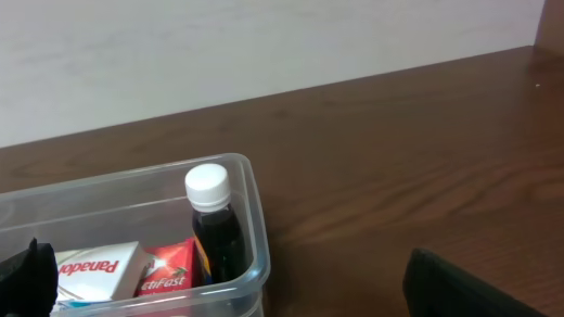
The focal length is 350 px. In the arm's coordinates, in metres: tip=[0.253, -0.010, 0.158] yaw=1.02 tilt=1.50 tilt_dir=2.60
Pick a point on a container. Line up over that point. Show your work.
Container: pixel (126, 206)
Spot straight below the gripper: below the image
Gap right in the image ~ -0.107 m
Gap up in the image ~ 0.163 m
Image right, in the arm's axes = (cos(yaw), sin(yaw)) = (cos(1.02), sin(1.02)) = (0.523, 0.852)
Image up, in the arm's axes = (-sin(yaw), cos(yaw)) = (-0.852, 0.523)
Move = gap right * image right + gap up * image up = -0.107 * (0.523, 0.852) + 0.163 * (-0.852, 0.523) = (-0.195, -0.006) m
Target = tip + move = (0.253, -0.010) + (-0.195, -0.006) = (0.058, -0.016) m
Distance to move = sqrt((-0.195)**2 + (-0.006)**2) = 0.195 m
Lined up before moving (within 0.02 m)? 0.195 >= 0.02, so no
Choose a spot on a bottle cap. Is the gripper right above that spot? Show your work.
Bottle cap: pixel (207, 187)
Spot straight below the gripper: below the image
Gap right in the image ~ -0.025 m
Gap up in the image ~ 0.113 m
Image right, in the arm's axes = (cos(yaw), sin(yaw)) = (cos(1.02), sin(1.02)) = (0.523, 0.852)
Image up, in the arm's axes = (-sin(yaw), cos(yaw)) = (-0.852, 0.523)
Move = gap right * image right + gap up * image up = -0.025 * (0.523, 0.852) + 0.113 * (-0.852, 0.523) = (-0.109, 0.038) m
Target = tip + move = (0.253, -0.010) + (-0.109, 0.038) = (0.144, 0.028) m
Distance to move = sqrt((-0.109)**2 + 0.038**2) = 0.115 m
Lined up (within 0.02 m)? 0.115 >= 0.02, so no
